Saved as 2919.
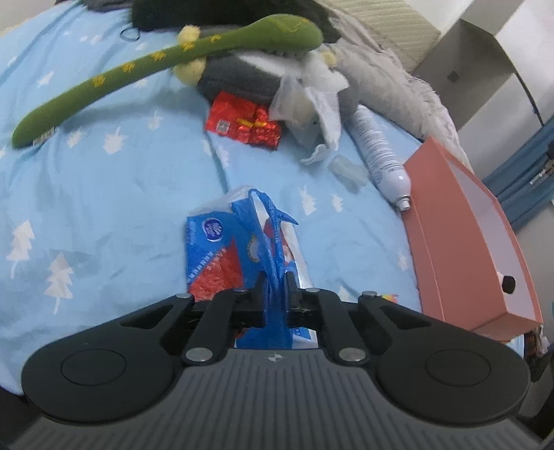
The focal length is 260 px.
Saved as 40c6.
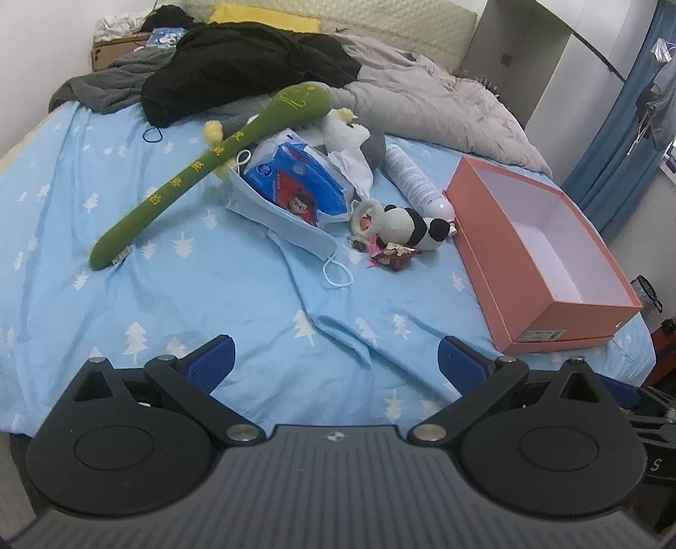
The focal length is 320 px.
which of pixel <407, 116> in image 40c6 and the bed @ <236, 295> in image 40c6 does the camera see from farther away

Pixel <407, 116> in image 40c6

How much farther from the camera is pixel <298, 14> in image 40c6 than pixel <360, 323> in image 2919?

133.6 centimetres

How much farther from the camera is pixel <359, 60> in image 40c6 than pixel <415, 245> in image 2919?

60.0 centimetres

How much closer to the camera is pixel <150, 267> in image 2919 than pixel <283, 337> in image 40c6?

15.1 centimetres

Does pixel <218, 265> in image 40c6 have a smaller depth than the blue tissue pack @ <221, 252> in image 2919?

No

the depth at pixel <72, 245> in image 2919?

15.6 centimetres

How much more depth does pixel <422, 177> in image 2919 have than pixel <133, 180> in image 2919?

17.3 centimetres

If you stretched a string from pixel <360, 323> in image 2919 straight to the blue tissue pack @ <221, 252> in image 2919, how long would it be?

11.4 centimetres

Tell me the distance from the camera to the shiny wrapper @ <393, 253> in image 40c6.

43.9 centimetres

